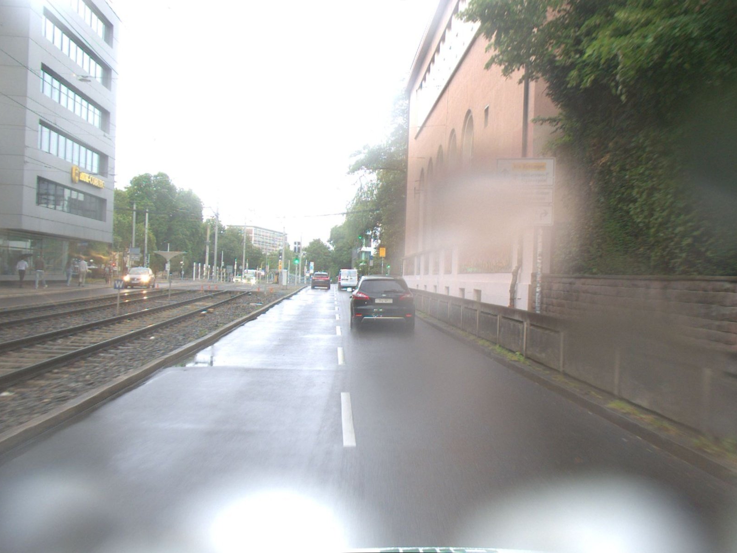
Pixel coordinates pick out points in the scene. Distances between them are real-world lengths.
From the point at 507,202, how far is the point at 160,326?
10415 mm

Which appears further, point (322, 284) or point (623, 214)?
point (322, 284)

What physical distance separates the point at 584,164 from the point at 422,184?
33.3m

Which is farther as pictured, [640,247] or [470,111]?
[470,111]

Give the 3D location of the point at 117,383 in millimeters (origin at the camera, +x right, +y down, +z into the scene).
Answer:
(-3138, 1270, 9446)

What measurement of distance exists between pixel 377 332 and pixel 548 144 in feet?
23.3

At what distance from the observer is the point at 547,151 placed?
20.9 metres

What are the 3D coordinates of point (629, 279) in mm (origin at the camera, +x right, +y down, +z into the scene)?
(4856, 54, 13619)

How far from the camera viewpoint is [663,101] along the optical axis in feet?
42.2

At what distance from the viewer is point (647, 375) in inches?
316

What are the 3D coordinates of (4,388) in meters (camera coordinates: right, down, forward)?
(-4.42, 1.29, 9.25)

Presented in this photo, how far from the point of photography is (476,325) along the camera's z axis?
17.7 meters

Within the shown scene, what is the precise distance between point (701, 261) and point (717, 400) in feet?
20.6

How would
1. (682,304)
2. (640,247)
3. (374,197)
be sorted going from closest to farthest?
(682,304) < (640,247) < (374,197)

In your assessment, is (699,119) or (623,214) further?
(623,214)

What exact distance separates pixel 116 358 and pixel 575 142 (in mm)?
11411

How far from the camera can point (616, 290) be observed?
14.3 metres

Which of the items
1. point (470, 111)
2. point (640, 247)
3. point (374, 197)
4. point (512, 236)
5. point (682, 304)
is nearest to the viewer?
point (682, 304)

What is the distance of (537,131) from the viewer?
20.9 metres

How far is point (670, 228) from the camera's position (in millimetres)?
12729

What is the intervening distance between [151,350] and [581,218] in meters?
9.89

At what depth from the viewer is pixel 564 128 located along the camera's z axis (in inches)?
819

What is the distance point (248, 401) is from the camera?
887 cm
